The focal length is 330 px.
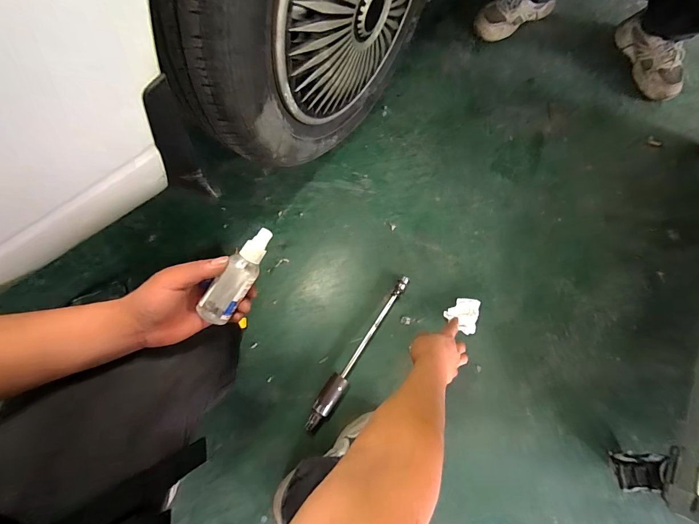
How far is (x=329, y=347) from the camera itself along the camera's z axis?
0.721 metres

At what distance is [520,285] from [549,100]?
519 millimetres

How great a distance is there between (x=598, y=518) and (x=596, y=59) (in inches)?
43.84

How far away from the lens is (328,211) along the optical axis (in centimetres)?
81.5

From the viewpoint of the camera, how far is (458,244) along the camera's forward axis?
2.619ft

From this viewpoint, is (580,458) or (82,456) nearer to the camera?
(82,456)

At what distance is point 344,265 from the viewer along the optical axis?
774 mm

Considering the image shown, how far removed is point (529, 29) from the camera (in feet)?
3.104

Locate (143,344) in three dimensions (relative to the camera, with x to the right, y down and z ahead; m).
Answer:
(-0.245, 0.099, 0.395)

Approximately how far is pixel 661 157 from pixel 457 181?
1.712 feet

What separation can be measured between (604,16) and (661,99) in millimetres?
340

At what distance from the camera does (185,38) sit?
0.394 metres

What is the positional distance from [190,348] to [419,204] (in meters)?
0.601

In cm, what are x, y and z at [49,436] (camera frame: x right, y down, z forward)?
(-33.0, 19.2, 36.6)

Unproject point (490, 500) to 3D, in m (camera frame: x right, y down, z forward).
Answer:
(0.264, 0.447, 0.621)

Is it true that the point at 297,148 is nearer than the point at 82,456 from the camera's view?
No

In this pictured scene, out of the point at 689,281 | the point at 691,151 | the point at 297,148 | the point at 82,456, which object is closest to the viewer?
the point at 82,456

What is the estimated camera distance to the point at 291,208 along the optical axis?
31.99 inches

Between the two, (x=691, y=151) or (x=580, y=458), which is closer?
(x=580, y=458)

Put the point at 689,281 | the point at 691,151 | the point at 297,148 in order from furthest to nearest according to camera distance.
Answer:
the point at 691,151 → the point at 689,281 → the point at 297,148

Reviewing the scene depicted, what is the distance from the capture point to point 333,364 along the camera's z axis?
2.322 ft

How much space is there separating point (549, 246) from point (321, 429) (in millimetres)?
666

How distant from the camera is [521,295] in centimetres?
75.5
